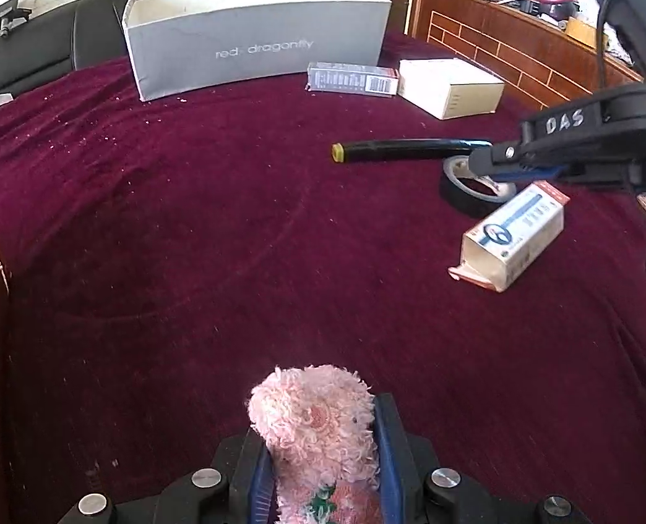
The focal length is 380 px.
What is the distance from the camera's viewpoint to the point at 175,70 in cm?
35.1

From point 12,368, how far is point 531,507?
0.243 metres

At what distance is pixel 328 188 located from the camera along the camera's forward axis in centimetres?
26.4

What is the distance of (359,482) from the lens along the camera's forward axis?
90 mm

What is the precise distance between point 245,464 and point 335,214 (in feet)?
0.611

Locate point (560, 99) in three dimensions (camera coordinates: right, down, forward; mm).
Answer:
(604, -441, 776)

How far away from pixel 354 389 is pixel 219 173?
214mm

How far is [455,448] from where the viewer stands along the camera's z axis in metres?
0.146

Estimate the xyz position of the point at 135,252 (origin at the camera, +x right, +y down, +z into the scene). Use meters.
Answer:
(-0.116, -0.009, 0.216)

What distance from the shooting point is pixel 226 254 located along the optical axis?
0.713 ft

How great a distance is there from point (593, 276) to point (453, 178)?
12.6 cm

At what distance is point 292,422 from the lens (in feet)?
0.318

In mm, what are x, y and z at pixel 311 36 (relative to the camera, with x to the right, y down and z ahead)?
(-12, -255, 372)

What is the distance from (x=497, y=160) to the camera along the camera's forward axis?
0.194 meters

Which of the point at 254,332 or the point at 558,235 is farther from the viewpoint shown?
the point at 558,235

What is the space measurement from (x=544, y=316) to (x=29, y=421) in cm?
29.4

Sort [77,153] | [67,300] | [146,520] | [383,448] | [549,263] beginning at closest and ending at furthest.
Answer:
[146,520] < [383,448] < [67,300] < [549,263] < [77,153]

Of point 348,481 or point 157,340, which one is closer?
point 348,481

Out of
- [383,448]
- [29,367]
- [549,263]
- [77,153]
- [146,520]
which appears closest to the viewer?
[146,520]

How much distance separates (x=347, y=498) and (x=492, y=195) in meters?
0.248

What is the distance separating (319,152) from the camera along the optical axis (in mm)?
297

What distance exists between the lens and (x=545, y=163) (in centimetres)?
15.6

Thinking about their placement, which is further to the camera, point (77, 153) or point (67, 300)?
point (77, 153)
